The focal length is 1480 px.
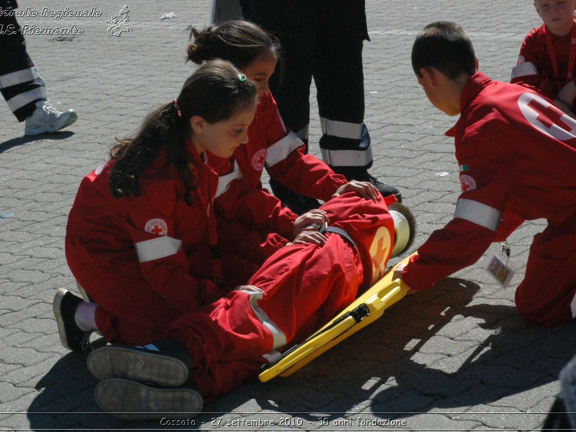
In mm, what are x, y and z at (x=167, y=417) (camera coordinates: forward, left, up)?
(4831, 394, -661)

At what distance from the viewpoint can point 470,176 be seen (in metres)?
5.35

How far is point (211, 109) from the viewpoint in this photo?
5398 mm

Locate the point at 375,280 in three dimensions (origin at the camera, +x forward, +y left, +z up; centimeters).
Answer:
(620, -37, -27)

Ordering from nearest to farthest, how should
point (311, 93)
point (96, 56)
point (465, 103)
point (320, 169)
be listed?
1. point (465, 103)
2. point (320, 169)
3. point (311, 93)
4. point (96, 56)

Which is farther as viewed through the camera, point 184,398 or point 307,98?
point 307,98

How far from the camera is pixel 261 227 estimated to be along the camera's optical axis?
645 centimetres

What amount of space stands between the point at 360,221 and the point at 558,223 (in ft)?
2.92

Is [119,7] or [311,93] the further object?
[119,7]

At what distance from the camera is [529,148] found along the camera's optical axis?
17.3 feet

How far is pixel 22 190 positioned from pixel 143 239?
4866 mm

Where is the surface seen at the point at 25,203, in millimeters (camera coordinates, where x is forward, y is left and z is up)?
(9487, 1690, 82)

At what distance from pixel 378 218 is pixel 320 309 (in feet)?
2.12

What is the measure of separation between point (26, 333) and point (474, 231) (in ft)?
7.01

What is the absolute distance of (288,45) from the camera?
764 centimetres

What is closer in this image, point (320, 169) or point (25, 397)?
point (25, 397)

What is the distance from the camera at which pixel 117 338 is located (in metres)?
5.67

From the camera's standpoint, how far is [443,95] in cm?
587

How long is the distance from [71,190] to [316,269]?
4.60m

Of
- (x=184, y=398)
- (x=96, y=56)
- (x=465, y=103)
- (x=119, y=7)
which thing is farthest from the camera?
(x=119, y=7)

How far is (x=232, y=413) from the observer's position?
488cm

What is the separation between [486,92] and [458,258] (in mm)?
680

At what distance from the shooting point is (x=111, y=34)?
62.5 feet
